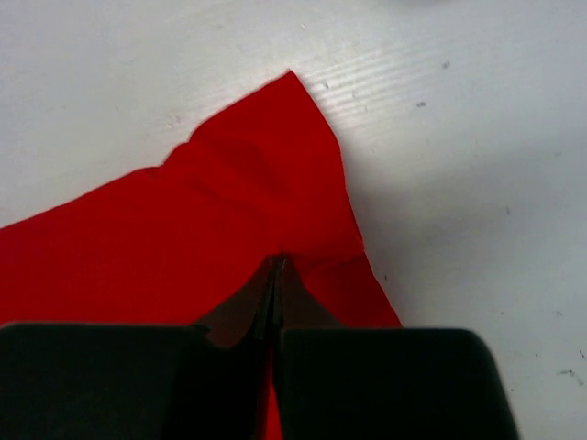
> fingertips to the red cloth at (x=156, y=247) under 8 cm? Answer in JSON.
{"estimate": false}
